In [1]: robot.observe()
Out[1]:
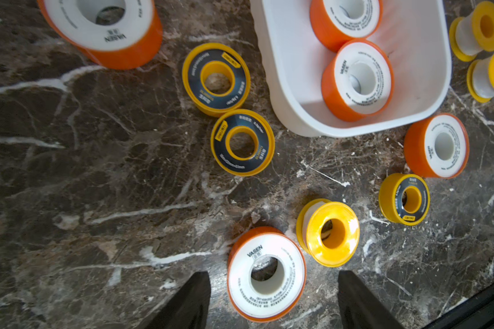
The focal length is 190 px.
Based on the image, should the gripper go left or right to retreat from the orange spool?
Left

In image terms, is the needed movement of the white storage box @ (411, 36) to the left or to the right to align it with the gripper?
Left

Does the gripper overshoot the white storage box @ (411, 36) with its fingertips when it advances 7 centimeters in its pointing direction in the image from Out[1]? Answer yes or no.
No

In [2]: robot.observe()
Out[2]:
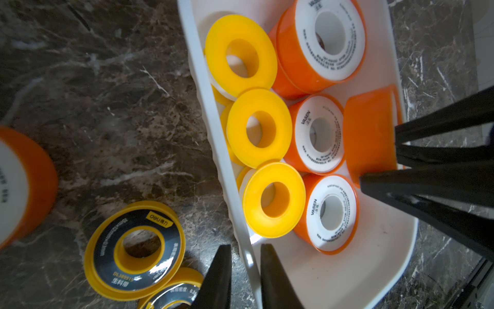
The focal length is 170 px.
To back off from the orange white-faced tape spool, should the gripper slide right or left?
Left

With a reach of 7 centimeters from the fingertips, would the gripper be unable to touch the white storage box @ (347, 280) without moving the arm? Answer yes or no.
Yes

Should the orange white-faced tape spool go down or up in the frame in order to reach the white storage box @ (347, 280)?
Down

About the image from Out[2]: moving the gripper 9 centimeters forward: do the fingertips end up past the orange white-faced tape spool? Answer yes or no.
Yes

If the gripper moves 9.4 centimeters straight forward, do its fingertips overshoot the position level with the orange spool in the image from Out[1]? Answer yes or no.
No

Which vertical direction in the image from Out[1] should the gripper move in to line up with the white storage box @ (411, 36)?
Up

